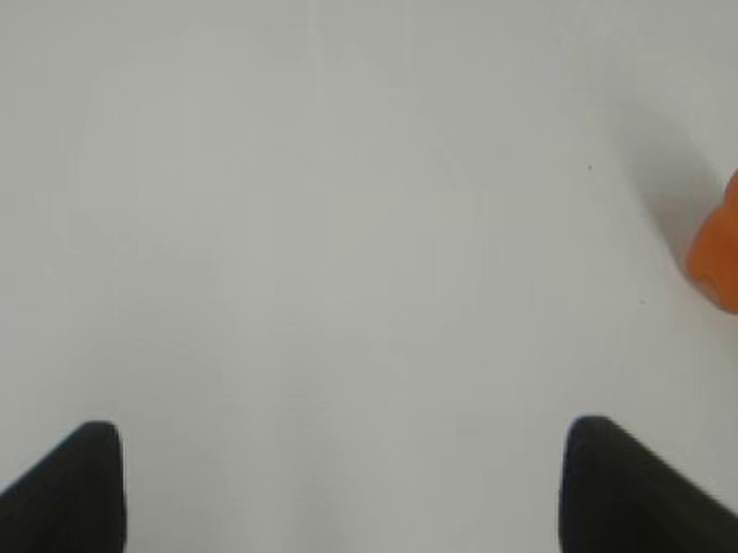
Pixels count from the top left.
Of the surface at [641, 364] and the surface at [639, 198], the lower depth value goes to the surface at [641, 364].
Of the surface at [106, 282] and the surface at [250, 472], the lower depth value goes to the surface at [250, 472].
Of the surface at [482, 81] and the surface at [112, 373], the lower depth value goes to the surface at [112, 373].
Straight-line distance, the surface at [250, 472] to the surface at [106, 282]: 13.7 centimetres.
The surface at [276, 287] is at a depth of 42.4 centimetres.
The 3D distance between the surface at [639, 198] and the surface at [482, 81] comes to 14.2 centimetres.
